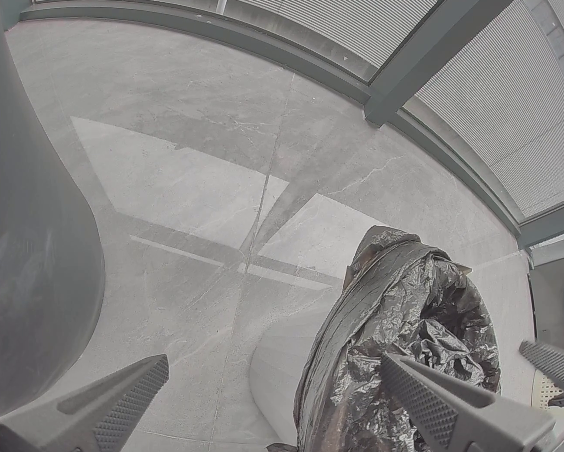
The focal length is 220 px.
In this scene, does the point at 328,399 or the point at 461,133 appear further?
the point at 461,133

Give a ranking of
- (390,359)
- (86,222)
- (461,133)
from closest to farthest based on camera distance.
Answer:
(390,359) → (86,222) → (461,133)

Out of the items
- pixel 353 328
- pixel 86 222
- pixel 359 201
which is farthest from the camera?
pixel 359 201

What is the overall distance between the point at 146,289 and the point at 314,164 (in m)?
0.415

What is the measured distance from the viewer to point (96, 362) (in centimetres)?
20.5

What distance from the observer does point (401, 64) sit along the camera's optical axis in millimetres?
564

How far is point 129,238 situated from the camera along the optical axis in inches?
11.43

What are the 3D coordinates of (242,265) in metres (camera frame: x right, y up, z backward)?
(-0.063, -0.062, -0.345)

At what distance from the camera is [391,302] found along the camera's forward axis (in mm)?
112

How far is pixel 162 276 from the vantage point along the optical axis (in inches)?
11.42

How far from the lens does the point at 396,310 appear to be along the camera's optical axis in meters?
0.108

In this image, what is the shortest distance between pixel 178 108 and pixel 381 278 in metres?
0.489

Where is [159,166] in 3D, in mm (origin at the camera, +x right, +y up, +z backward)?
(-210, 106, -354)

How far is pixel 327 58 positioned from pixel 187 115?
553 millimetres

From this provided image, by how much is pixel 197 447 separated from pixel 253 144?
0.533 m

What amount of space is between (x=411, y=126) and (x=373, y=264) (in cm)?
84.5

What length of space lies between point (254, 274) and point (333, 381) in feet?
0.867

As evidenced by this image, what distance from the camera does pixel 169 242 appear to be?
314 mm

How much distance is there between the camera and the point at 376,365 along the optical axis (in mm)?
92

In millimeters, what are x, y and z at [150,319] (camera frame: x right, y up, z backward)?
(-179, -125, -260)

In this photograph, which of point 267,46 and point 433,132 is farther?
point 433,132

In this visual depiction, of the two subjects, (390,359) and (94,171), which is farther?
(94,171)

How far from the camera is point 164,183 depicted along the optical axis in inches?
13.62
